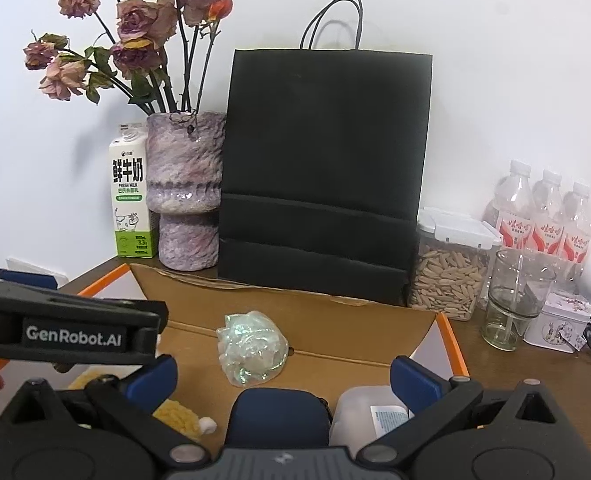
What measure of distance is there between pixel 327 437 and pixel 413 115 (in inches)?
12.95

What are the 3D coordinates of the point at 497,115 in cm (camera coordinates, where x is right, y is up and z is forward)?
(30.6, 20.0, 40.4)

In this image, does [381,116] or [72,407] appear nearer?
[72,407]

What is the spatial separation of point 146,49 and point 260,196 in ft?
0.806

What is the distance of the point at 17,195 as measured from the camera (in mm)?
750

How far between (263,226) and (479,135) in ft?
1.157

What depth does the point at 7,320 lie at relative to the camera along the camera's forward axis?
2.82 inches

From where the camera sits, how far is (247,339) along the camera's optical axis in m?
0.264

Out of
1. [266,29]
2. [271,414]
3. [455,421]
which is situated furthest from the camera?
[266,29]

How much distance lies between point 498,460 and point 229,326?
0.834 ft

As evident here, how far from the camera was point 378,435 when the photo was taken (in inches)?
5.94

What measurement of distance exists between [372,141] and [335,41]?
0.209 metres

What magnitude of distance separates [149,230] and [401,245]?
15.77 inches

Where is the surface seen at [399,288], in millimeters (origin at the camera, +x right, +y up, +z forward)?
(133, -60, 401)

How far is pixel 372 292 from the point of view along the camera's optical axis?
0.412 meters

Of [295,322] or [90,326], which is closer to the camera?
[90,326]

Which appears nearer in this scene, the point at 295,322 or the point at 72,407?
the point at 72,407

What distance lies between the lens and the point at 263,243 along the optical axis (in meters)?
0.440

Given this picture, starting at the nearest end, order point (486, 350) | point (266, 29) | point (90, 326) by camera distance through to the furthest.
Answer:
point (90, 326)
point (486, 350)
point (266, 29)

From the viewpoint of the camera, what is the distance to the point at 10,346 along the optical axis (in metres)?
0.070

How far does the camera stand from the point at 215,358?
302 millimetres

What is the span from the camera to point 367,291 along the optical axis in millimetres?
414

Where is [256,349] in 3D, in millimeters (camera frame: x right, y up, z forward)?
(-33, -90, 261)
